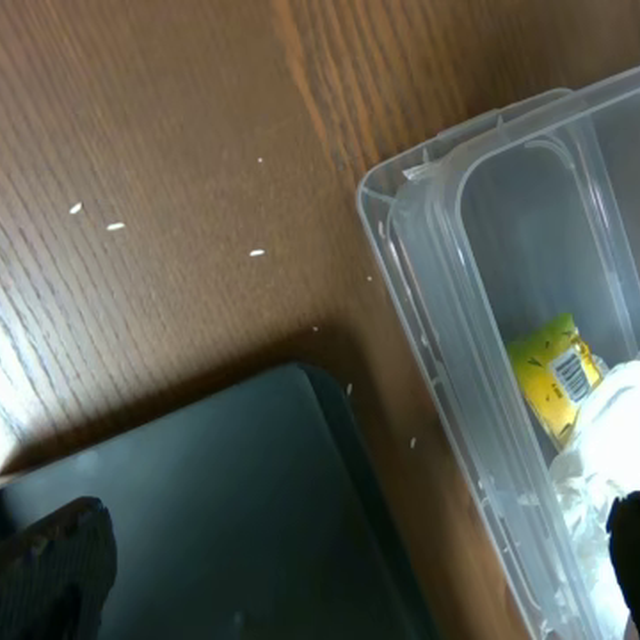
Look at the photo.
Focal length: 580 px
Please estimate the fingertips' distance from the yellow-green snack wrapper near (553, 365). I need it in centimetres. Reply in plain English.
The yellow-green snack wrapper near (553, 365) is located 23.9 centimetres from the end effector's fingertips.
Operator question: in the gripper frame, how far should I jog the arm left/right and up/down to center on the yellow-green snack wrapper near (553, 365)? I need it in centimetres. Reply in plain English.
In the end effector's frame, pointing the fingers straight at the yellow-green snack wrapper near (553, 365) calls for a shift of 10.5 centimetres to the right and 8.5 centimetres down.
